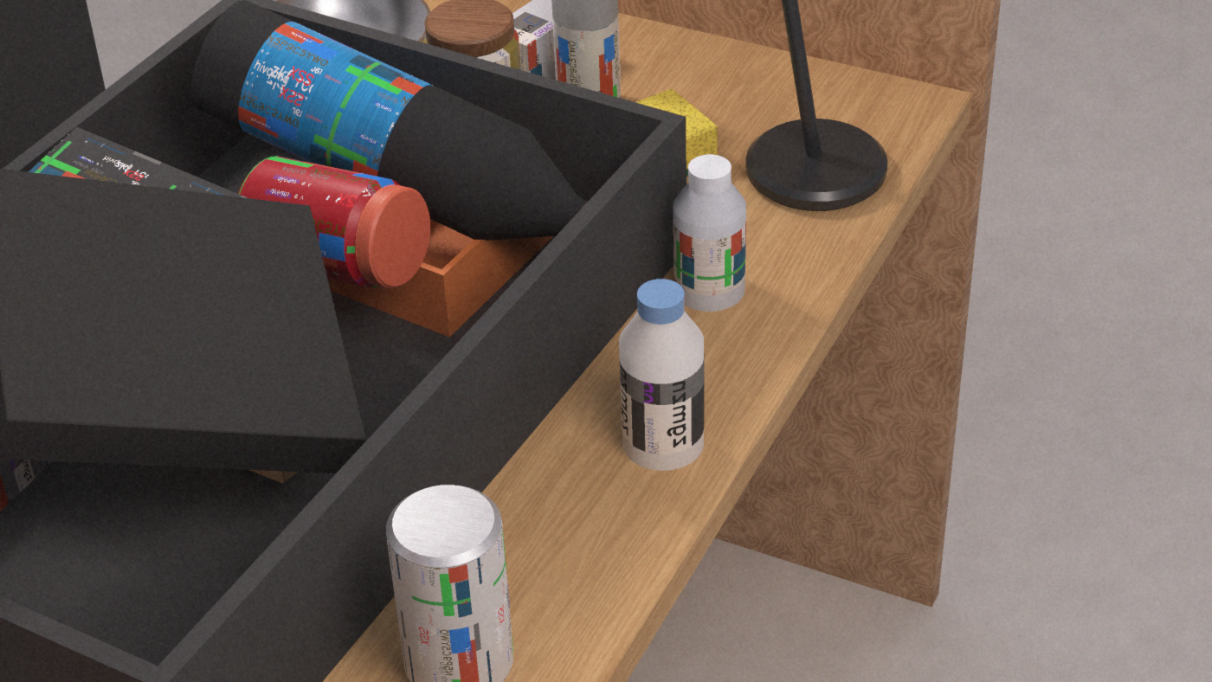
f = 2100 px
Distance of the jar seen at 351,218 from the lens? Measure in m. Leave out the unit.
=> 1.40
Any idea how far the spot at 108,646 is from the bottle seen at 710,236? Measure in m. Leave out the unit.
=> 0.54
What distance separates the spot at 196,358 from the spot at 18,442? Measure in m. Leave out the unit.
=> 0.12
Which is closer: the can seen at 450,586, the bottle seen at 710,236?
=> can
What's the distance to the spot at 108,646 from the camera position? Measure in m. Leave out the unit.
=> 1.13
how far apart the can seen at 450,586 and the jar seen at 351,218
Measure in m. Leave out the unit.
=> 0.32
